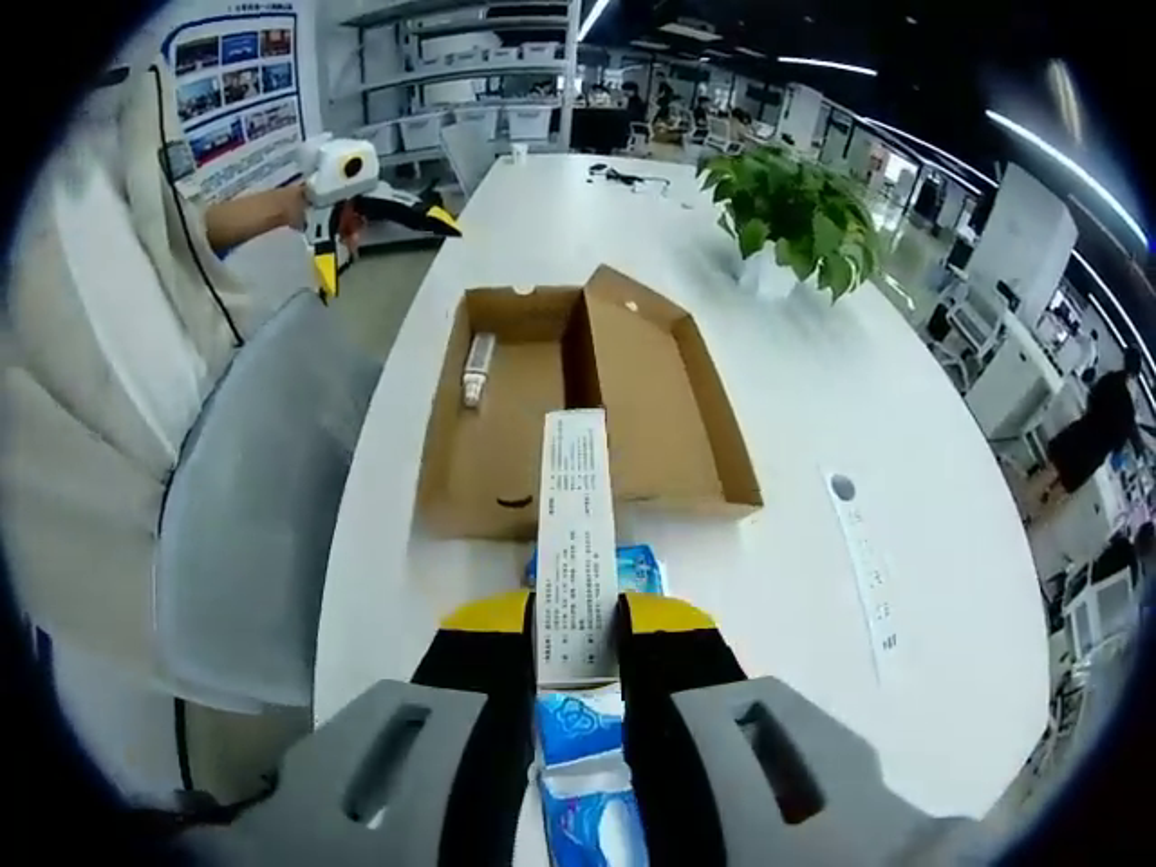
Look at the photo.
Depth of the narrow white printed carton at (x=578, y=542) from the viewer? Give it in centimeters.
12.9 centimeters
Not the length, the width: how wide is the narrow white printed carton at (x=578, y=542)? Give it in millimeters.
27 millimeters
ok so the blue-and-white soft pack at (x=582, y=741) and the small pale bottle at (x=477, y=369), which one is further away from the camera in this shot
the small pale bottle
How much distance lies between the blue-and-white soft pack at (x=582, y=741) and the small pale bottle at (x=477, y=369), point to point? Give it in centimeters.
39.6 centimeters
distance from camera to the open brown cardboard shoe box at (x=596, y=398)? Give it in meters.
0.356 meters
